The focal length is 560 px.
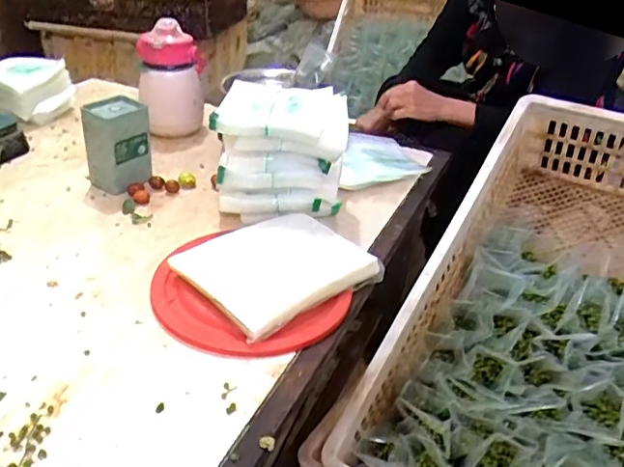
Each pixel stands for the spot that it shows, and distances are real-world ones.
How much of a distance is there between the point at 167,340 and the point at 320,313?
0.535ft

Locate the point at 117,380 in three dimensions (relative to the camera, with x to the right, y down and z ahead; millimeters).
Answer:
(-184, 139, 531)

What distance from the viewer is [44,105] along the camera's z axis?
1068 millimetres

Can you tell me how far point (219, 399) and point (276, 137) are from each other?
13.41 inches

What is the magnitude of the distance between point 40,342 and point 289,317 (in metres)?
0.26

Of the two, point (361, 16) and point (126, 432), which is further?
point (361, 16)

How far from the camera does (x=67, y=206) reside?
2.631ft

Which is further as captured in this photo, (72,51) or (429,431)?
(72,51)

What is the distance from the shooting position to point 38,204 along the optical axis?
31.78 inches

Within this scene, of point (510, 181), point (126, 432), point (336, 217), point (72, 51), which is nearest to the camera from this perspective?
point (126, 432)

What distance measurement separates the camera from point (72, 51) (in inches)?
74.46

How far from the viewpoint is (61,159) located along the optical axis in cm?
94.6

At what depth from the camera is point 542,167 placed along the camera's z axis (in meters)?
0.98

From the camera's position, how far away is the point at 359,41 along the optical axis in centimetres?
209.4

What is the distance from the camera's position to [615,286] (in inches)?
29.88

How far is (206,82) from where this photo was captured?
7.033 feet

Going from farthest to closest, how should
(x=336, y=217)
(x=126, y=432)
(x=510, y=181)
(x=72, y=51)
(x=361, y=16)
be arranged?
1. (x=361, y=16)
2. (x=72, y=51)
3. (x=510, y=181)
4. (x=336, y=217)
5. (x=126, y=432)

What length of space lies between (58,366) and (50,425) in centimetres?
7.1

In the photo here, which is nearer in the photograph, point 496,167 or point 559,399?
point 559,399

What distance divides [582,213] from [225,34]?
5.314ft

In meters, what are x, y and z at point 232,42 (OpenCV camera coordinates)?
(-0.316, -0.756, 2.225)

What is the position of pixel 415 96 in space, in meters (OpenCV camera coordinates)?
(0.197, -0.259, 1.064)

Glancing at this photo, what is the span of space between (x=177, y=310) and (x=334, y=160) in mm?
292
